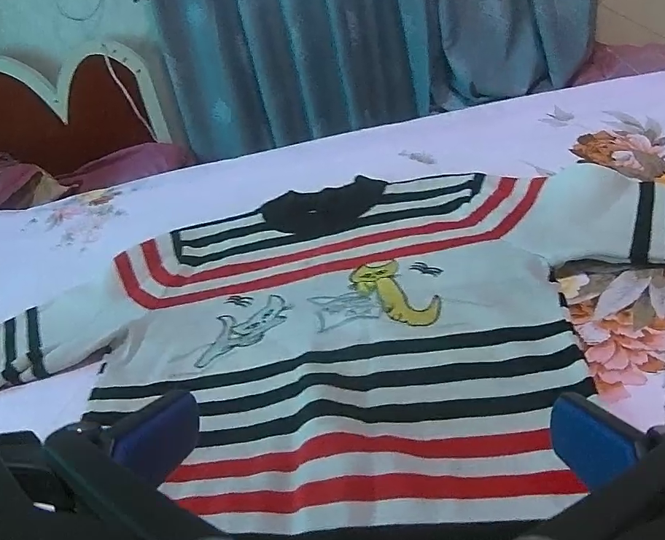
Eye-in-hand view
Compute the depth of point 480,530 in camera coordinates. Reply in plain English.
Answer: From where the picture was taken, point 480,530 is about 10.6 in away.
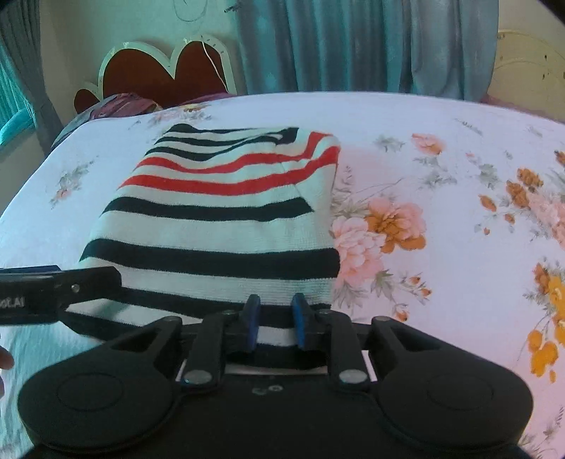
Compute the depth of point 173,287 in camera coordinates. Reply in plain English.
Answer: From where the picture was taken, point 173,287 is about 5.9 in away.
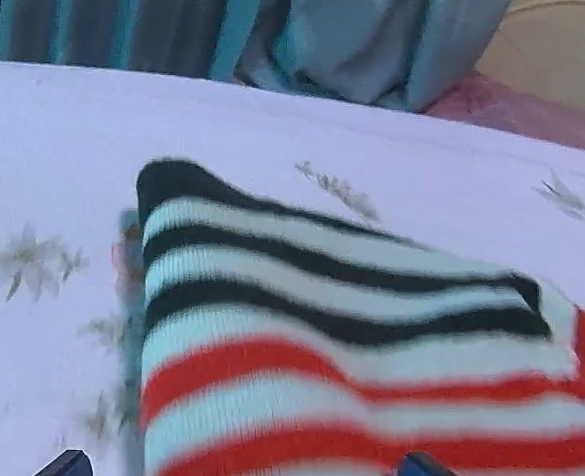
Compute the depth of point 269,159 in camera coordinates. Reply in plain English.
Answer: From where the picture was taken, point 269,159 is about 16.7 in away.
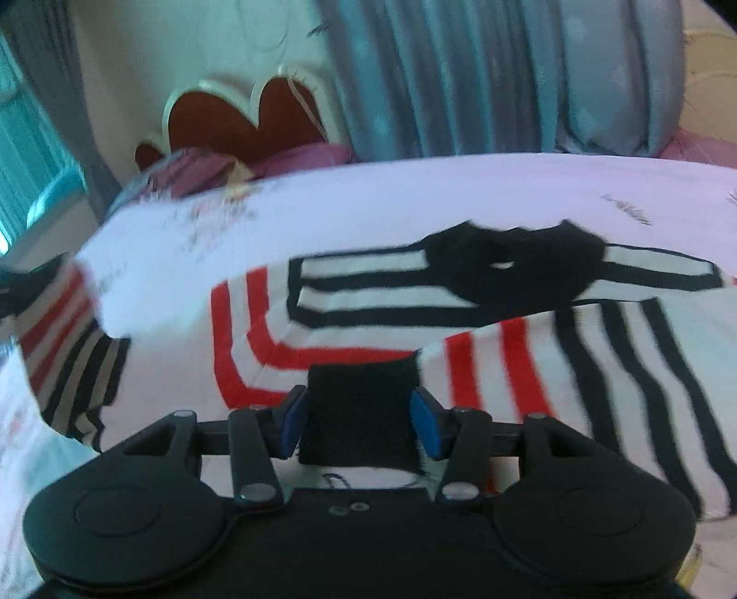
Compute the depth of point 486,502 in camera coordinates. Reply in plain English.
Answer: From where the picture was taken, point 486,502 is about 2.1 in away.
